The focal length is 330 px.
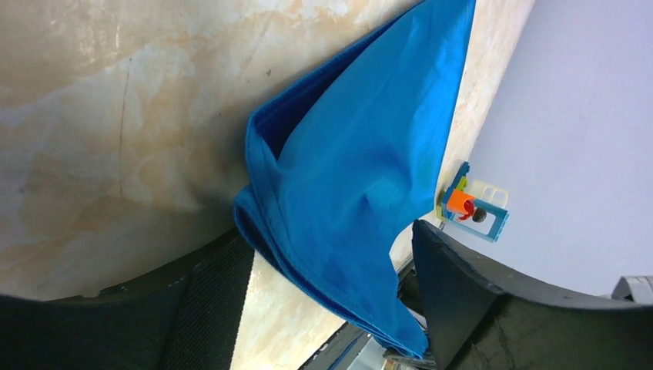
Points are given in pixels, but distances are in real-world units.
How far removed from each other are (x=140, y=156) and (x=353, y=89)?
0.10 meters

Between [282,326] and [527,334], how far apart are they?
198 mm

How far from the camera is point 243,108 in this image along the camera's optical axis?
0.391ft

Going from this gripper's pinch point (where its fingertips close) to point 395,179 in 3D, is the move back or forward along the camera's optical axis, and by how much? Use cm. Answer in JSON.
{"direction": "forward", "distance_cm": 8.4}

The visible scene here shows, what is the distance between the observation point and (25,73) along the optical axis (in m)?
0.07

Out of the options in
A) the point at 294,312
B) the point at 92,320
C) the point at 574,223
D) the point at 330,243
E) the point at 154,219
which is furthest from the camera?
the point at 574,223

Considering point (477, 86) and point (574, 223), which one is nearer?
point (477, 86)

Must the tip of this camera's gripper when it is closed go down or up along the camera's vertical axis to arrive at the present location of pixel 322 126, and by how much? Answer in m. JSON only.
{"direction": "up", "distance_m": 0.045}

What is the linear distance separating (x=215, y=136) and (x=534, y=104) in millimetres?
784

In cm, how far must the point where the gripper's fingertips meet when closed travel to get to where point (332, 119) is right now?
4.9

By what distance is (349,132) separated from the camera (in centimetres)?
16.7

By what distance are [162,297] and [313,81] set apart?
10.4cm

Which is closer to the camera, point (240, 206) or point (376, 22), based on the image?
point (240, 206)

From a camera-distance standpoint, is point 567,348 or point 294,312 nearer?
point 567,348

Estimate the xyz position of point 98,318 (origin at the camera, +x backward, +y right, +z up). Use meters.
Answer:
(-0.052, -0.037, -0.021)

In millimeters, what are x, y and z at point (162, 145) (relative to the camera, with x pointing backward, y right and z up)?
(-98, -50, 12)

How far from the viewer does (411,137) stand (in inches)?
9.22

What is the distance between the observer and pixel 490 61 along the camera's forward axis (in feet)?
1.64

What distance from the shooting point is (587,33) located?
655mm

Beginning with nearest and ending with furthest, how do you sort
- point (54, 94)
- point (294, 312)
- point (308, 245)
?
point (54, 94)
point (308, 245)
point (294, 312)

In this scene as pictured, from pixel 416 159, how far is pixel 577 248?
0.67 metres

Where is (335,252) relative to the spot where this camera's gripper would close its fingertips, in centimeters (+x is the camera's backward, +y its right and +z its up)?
(-3.7, 0.2, -1.8)

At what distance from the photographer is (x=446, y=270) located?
0.338 ft

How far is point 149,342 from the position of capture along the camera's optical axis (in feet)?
0.22

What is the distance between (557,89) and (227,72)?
0.79 m

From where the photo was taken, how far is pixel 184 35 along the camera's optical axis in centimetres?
9.0

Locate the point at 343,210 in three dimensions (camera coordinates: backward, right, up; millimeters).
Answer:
(-185, 7, -14)
